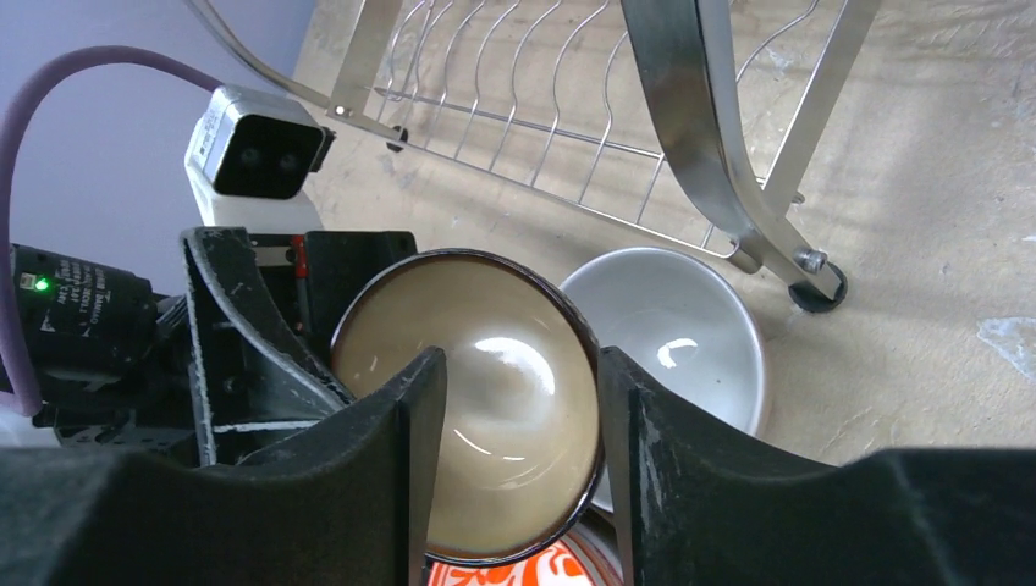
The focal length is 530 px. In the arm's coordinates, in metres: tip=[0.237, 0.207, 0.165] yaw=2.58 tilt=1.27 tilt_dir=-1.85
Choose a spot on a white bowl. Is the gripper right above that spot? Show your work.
White bowl: pixel (663, 310)
Spot straight below the gripper: (584, 367)
Gap right in the image ~ -0.021 m (measured in the arm's xy plane; from this camera angle, the point appears right of the landing spot)
Gap up in the image ~ 0.042 m
Image right, in the arm's axes = (cos(yaw), sin(yaw)) = (cos(2.58), sin(2.58)) = (-0.846, 0.533)
Image up, in the arm's axes = (-sin(yaw), cos(yaw)) = (-0.533, -0.846)
Move = gap right * image right + gap up * image up = -0.021 * (-0.846, 0.533) + 0.042 * (-0.533, -0.846) = (-0.005, -0.047) m
New position = tip + move = (0.237, 0.207) + (-0.005, -0.047) = (0.232, 0.160) m
Length of the move = sqrt((-0.005)**2 + (-0.047)**2) = 0.047 m
Lined up (within 0.02 m)? 0.047 >= 0.02, so no
